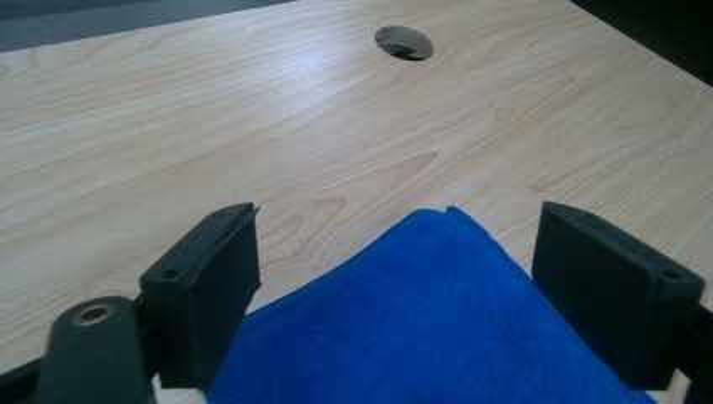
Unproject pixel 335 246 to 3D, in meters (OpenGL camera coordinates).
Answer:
(-0.010, -0.022, -0.178)

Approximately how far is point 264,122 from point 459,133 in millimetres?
126

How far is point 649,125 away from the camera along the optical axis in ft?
0.95

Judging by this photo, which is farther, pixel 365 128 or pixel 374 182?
pixel 365 128

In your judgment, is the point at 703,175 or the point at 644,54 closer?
the point at 703,175

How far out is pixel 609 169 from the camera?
0.25m

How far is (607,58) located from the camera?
1.133 feet

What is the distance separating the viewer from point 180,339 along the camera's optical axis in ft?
0.21

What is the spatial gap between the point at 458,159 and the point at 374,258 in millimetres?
95

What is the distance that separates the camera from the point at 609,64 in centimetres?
33.8

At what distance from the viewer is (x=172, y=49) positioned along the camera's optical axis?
241mm

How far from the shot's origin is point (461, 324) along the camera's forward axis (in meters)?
0.16

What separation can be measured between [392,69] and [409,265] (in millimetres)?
162

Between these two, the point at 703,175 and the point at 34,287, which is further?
the point at 703,175

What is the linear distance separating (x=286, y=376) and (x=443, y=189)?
13.0 centimetres

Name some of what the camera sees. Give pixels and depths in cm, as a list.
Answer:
- blue cloth (429, 310): 16.4 cm

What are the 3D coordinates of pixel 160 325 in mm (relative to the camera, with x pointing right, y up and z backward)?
(-35, -22, -64)

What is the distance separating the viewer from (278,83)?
0.24 metres
